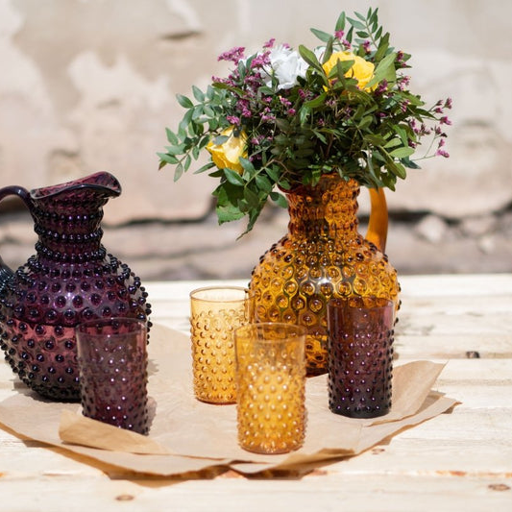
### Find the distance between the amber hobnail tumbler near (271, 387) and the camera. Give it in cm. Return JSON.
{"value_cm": 121.3}

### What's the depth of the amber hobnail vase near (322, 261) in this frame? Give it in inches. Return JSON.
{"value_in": 56.3}

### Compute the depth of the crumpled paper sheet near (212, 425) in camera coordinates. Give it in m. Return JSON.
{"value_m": 1.291}

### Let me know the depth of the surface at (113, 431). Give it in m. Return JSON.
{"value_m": 1.224}

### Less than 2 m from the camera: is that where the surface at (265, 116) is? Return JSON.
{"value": true}

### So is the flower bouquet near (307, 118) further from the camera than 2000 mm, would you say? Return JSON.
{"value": false}

